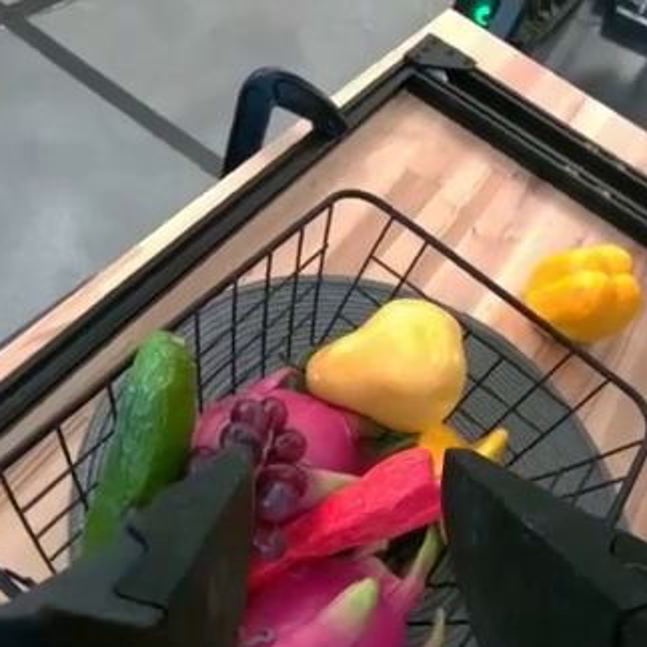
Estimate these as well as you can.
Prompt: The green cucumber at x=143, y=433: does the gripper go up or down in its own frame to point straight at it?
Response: down

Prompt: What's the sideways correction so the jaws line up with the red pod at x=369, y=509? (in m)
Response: right by 0.021 m

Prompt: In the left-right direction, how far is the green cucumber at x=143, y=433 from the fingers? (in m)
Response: left by 0.081 m

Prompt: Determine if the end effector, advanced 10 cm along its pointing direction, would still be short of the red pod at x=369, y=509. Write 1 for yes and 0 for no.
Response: 1

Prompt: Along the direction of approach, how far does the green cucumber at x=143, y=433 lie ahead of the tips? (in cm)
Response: 16.3 cm

